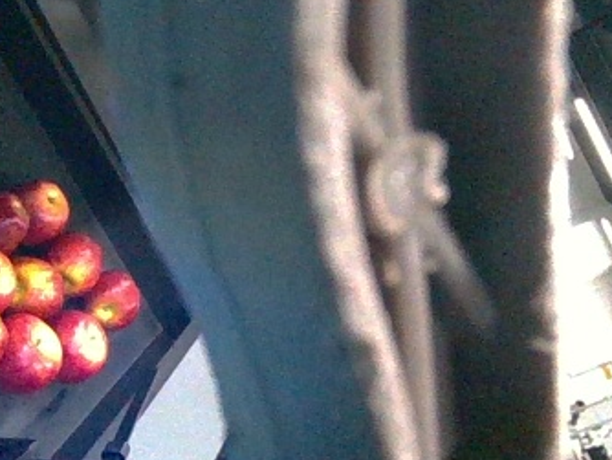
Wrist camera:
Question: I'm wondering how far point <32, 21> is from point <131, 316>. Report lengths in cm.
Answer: 39 cm

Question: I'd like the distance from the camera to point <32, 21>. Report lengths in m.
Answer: 0.89 m

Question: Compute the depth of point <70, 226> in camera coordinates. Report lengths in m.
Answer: 0.85 m

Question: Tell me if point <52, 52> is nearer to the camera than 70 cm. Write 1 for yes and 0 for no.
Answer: 0

